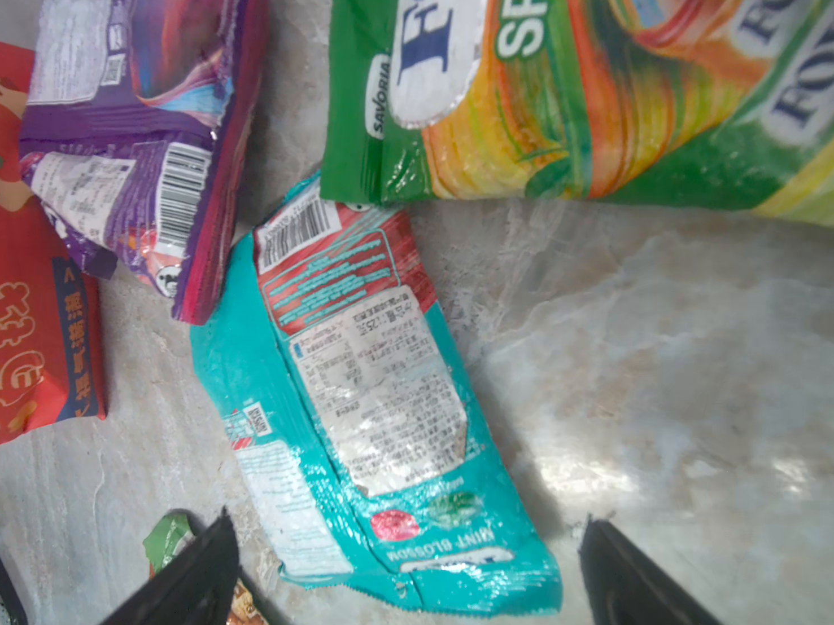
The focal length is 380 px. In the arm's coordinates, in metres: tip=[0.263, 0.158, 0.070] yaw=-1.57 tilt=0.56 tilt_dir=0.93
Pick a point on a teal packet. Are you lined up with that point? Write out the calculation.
Teal packet: at (333, 374)
Going straight down, the gripper lands at: (450, 479)
Offset right in the image ≈ -0.040 m
Offset up in the image ≈ 0.030 m
Image right, in the arm's axes = (cos(yaw), sin(yaw)) = (cos(-1.57), sin(-1.57)) = (0.001, -1.000)
Image up, in the arm's axes = (-sin(yaw), cos(yaw)) = (1.000, 0.001)
Move = offset right * image right + offset up * image up = -0.040 * (0.001, -1.000) + 0.030 * (1.000, 0.001) = (0.030, 0.040) m
New position = tip + move = (0.263, 0.158) + (0.030, 0.040) = (0.293, 0.198) m
Distance to move = sqrt(0.030^2 + 0.040^2) = 0.050 m
Lined up (within 0.02 m)? 0.050 >= 0.02, so no
